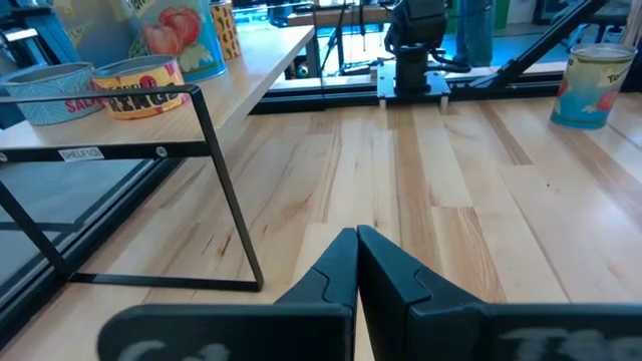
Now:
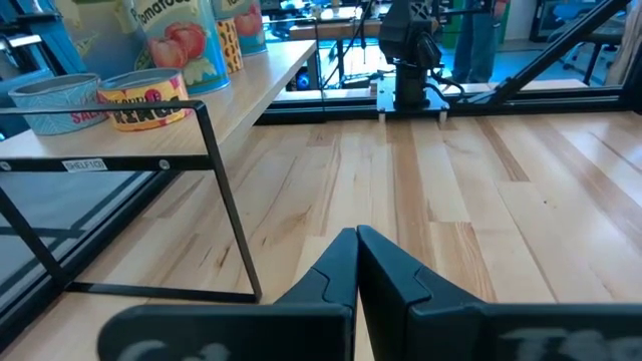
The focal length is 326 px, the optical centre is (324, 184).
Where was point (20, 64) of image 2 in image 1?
[17, 59]
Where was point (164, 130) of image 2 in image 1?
[160, 118]
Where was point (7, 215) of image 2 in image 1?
[9, 209]
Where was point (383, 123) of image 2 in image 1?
[384, 109]
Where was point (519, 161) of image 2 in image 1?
[521, 145]
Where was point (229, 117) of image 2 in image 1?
[225, 104]
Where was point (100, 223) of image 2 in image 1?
[101, 214]
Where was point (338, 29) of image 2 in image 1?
[337, 16]
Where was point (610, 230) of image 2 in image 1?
[614, 211]
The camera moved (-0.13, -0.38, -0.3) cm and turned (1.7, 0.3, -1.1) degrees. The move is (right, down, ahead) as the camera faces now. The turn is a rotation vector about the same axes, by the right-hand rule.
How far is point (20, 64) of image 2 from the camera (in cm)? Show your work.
In image 1: (17, 59)
Lens distortion: small
Without the rotation = (17, 59) rotated by (-1.7, -0.3, 1.1) degrees = (20, 64)
Disparity in x = 20 − 20 = 0 px, too small to triangulate
Depth ≈ 296.1 cm
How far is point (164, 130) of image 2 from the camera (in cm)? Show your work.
In image 1: (160, 118)
Lens distortion: small
Without the rotation = (160, 118) rotated by (-1.7, -0.3, 1.1) degrees = (160, 125)
Disparity in y = 125 − 130 = -5 px, too small to triangulate
Depth ≈ 24.6 cm
